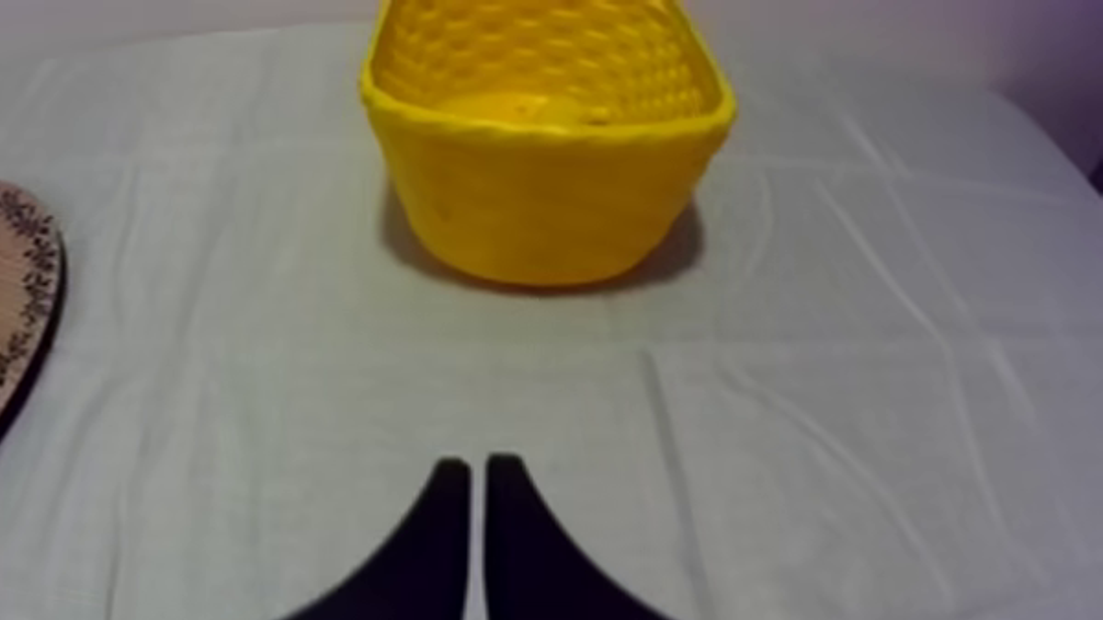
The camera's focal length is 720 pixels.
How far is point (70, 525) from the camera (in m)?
0.258
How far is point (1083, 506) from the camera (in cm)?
28.9
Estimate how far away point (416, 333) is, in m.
0.338
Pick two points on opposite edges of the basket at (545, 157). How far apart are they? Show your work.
Physical size ≈ 15.4 cm
Opposite edges: (379, 143), (723, 143)
Size in the image = 723 − 379 = 344 px
